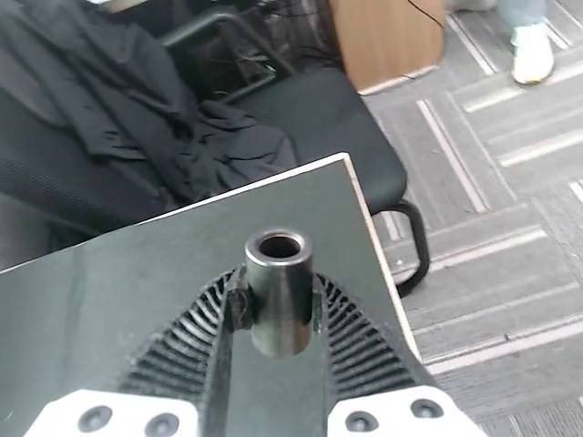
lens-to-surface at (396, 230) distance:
114.4 cm.
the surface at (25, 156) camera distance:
55.1 cm.
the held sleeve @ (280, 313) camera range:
12.5 cm.
